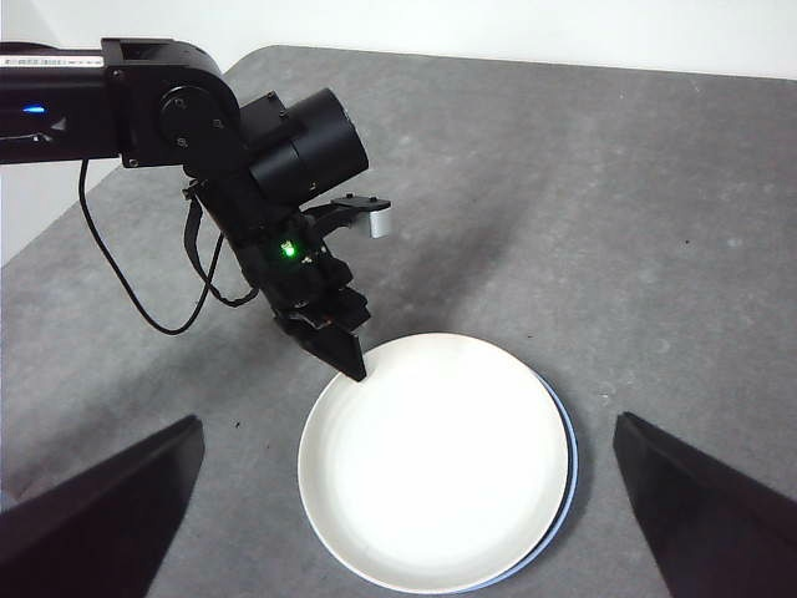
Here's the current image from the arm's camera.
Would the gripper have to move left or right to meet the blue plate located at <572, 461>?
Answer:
right
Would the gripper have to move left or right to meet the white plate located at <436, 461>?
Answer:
right
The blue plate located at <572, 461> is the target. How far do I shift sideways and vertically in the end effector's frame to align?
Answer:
right 12 cm; down 20 cm
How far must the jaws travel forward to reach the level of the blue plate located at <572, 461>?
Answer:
25 cm
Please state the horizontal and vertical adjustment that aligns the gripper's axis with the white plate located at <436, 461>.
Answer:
right 2 cm; down 21 cm
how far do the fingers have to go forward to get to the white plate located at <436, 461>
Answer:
27 cm
